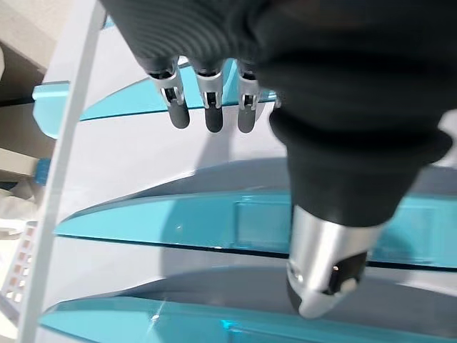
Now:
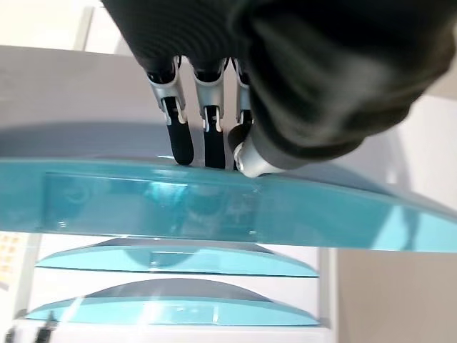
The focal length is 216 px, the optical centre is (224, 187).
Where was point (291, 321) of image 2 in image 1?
out of view
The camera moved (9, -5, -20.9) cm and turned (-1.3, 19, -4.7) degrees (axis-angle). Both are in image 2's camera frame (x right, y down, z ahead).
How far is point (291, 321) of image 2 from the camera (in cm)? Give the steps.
In image 1: out of view, so can't triangulate
Depth ≈ 29.3 cm
